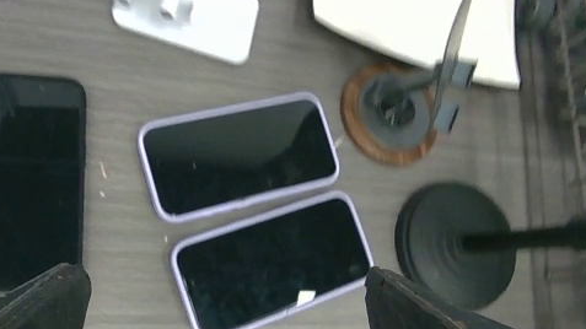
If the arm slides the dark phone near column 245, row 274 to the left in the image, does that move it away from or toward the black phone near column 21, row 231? toward
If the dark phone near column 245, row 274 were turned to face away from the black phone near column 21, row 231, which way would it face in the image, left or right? right
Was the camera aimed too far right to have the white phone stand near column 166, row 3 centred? yes
